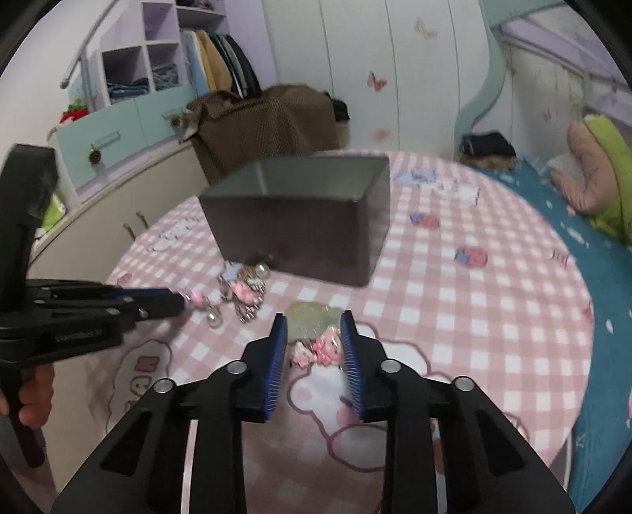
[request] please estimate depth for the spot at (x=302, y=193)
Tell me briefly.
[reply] The camera depth at the spot at (x=302, y=193) is 14.8 cm.
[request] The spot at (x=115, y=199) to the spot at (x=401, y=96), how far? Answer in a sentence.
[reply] The direct distance between the spot at (x=115, y=199) and the spot at (x=401, y=96) works out to 156.1 cm.
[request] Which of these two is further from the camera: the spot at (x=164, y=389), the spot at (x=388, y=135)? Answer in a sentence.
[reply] Out of the spot at (x=164, y=389) and the spot at (x=388, y=135), the one further from the camera is the spot at (x=388, y=135).
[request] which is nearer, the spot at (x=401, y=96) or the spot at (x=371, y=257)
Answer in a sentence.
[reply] Between the spot at (x=371, y=257) and the spot at (x=401, y=96), the nearer to the camera turns out to be the spot at (x=371, y=257).
